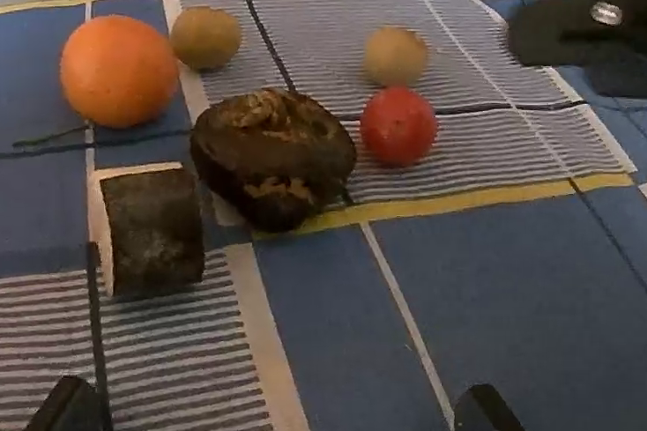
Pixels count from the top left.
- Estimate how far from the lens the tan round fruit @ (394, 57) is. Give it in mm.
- The camera is 198 millimeters from the tan round fruit @ (394, 57).
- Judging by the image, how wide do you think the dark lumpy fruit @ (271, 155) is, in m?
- 0.043 meters, roughly.
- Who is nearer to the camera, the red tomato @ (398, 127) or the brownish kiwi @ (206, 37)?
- Closer: the red tomato
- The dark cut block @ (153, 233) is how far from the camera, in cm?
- That's 11.8 centimeters.
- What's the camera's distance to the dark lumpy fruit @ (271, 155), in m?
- I'd estimate 0.145 meters.
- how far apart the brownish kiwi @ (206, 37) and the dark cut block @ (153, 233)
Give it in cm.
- Approximately 10.7 centimeters.
